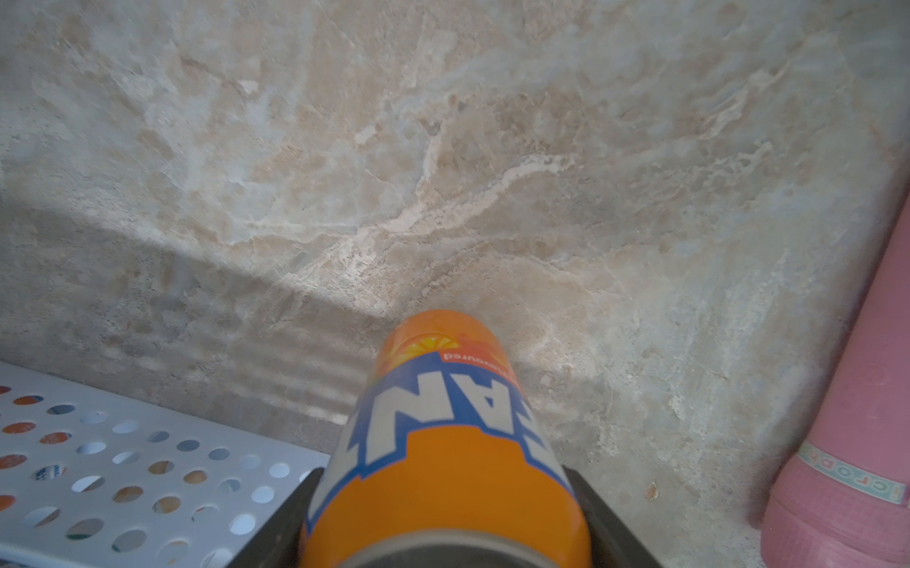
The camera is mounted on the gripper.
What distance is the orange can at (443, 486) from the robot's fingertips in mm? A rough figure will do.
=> 43 mm
